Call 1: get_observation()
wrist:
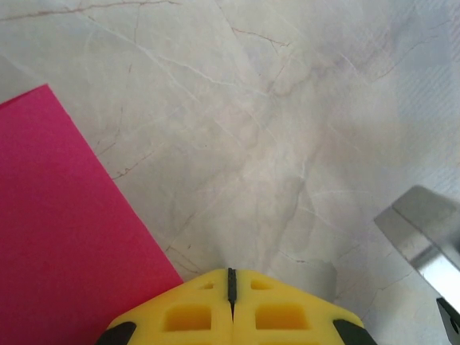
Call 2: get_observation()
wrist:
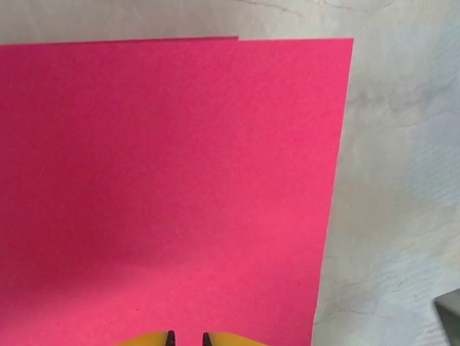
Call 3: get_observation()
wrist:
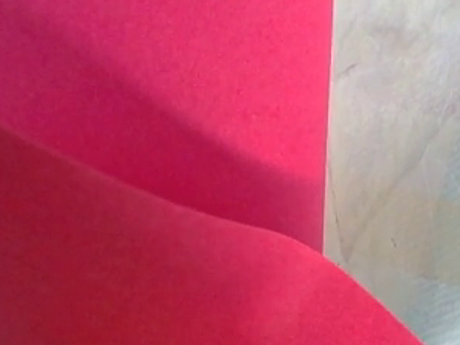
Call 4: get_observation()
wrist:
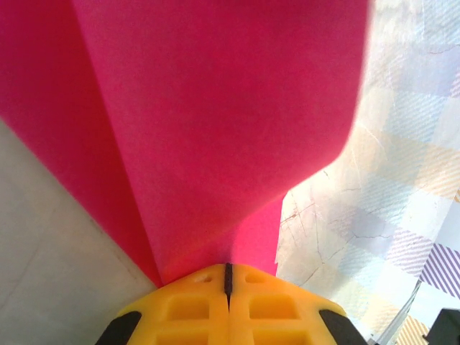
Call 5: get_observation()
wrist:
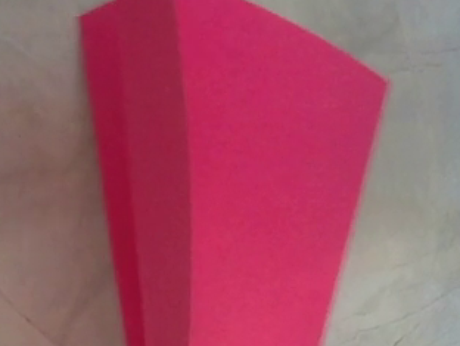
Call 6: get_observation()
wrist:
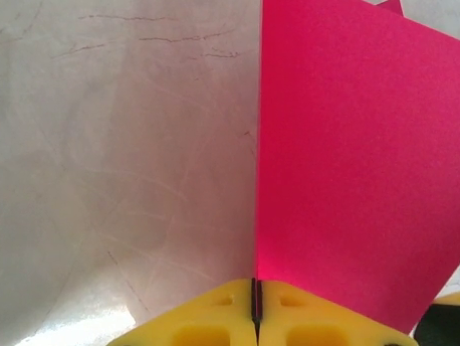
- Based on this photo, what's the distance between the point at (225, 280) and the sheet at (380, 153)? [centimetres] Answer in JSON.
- {"answer_cm": 6.5}
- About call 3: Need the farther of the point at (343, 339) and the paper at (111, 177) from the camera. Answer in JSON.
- {"answer": "point at (343, 339)"}
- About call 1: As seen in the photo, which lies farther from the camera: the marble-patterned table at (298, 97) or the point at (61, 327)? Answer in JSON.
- {"answer": "marble-patterned table at (298, 97)"}
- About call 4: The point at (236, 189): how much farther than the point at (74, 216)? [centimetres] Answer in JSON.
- {"answer_cm": 2.7}
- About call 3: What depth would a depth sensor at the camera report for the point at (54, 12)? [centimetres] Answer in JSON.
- {"answer_cm": 6.0}
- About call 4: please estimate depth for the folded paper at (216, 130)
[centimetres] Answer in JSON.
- {"answer_cm": 7.1}
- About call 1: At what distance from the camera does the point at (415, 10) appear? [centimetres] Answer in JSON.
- {"answer_cm": 19.3}
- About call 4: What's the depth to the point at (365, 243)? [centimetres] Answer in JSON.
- {"answer_cm": 19.7}
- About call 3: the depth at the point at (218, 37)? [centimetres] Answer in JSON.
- {"answer_cm": 7.8}
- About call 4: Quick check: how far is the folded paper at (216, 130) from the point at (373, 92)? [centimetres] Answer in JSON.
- {"answer_cm": 9.1}
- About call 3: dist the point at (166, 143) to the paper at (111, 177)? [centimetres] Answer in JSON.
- {"answer_cm": 1.1}
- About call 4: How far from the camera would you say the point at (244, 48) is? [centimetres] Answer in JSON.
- {"answer_cm": 6.9}
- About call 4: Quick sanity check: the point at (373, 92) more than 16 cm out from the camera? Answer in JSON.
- {"answer": false}
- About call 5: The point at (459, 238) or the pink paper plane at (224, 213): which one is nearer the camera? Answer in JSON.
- {"answer": "pink paper plane at (224, 213)"}
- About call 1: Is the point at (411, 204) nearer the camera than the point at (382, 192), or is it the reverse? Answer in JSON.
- {"answer": "point at (411, 204)"}
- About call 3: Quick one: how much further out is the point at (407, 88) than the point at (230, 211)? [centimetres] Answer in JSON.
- {"answer_cm": 4.6}
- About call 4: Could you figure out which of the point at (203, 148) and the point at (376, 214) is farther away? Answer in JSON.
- {"answer": "point at (376, 214)"}
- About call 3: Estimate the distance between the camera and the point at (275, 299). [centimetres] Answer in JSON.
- {"answer_cm": 8.3}
